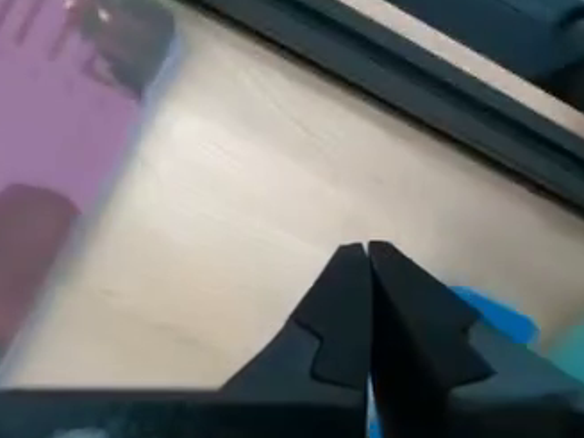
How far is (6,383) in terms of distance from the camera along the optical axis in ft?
0.569

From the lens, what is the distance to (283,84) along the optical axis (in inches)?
7.38

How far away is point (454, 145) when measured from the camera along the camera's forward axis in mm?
200

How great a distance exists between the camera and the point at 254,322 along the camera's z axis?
18.8 cm

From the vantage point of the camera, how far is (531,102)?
179 millimetres

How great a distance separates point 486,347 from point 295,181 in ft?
0.414

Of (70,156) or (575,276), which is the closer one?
(70,156)

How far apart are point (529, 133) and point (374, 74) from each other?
0.182 ft

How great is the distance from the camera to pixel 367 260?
0.100 meters

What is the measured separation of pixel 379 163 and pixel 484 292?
5.9 cm

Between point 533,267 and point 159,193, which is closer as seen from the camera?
point 159,193

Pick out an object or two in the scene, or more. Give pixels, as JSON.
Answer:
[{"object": "stray blue block", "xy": [492, 311]}]

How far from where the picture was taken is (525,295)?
0.676 ft

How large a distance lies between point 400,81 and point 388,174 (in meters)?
0.033

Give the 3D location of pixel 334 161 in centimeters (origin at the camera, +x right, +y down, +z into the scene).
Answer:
(1.5, -1.9, 19.2)

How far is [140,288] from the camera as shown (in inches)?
7.12

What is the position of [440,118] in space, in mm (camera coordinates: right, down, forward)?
(47, -32, 181)

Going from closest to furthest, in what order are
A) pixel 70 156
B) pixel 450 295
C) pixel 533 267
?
pixel 450 295
pixel 70 156
pixel 533 267
